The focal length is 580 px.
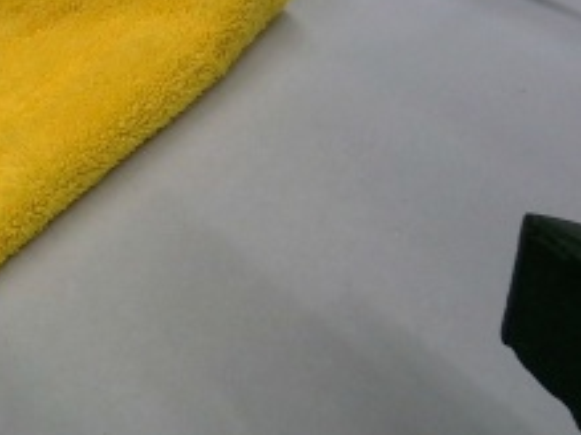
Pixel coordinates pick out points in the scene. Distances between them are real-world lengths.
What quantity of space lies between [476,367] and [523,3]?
122mm

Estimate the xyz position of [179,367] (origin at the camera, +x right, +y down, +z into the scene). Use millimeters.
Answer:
(-27, 36, 137)

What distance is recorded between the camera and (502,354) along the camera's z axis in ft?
0.452

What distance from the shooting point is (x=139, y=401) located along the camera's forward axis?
0.133 meters

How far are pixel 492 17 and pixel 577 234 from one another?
126 mm

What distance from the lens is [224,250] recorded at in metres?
0.153

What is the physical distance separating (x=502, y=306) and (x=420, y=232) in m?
0.025

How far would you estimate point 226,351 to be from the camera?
0.139 metres

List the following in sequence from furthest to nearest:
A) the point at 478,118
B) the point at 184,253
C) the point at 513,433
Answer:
1. the point at 478,118
2. the point at 184,253
3. the point at 513,433

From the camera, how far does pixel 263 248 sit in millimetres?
153

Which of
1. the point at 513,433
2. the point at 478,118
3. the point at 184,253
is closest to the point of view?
the point at 513,433

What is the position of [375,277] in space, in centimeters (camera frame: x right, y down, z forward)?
(2.0, 1.5, 14.8)

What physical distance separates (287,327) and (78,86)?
0.310 ft

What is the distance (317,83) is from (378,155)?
3.3 centimetres

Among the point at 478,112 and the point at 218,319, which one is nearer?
the point at 218,319

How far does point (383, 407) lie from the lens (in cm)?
13.2

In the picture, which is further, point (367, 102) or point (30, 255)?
point (367, 102)

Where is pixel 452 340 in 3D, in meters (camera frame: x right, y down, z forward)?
(0.036, 0.028, 0.140)

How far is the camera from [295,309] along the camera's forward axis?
0.473 ft

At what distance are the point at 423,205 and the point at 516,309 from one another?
6.2cm

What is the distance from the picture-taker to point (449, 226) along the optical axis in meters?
0.155

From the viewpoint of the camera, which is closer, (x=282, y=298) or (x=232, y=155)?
(x=282, y=298)

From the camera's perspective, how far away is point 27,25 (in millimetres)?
178
